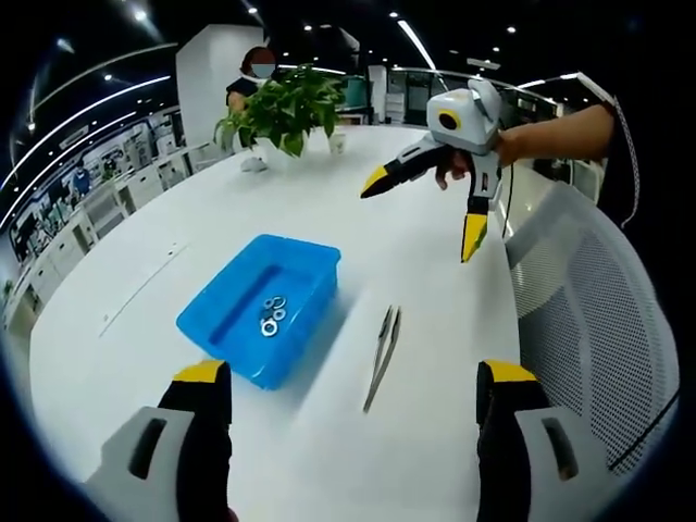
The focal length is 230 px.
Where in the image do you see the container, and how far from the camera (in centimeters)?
(234, 350), 21.1 centimeters

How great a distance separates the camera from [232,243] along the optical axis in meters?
0.37

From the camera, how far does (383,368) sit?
0.20 metres

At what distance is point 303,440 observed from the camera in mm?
147

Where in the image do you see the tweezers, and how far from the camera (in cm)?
(381, 352), 21.4 cm

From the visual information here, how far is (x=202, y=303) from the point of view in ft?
0.69

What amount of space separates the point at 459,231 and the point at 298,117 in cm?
47.5

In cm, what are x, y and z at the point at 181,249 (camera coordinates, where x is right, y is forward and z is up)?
(-34.0, 36.6, 2.5)

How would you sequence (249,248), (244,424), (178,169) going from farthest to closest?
(178,169)
(249,248)
(244,424)

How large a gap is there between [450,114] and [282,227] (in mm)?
327

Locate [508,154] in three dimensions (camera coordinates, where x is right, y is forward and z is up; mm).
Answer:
(201, 220, 137)

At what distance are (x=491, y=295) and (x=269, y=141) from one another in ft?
2.31

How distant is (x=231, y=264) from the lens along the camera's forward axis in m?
0.24

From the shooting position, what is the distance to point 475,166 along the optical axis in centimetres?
21.4

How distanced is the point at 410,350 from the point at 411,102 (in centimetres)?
645.3

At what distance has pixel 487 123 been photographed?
178 millimetres

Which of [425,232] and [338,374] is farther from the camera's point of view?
[425,232]

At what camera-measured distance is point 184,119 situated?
242.2 centimetres

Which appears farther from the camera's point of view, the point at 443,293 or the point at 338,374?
the point at 443,293
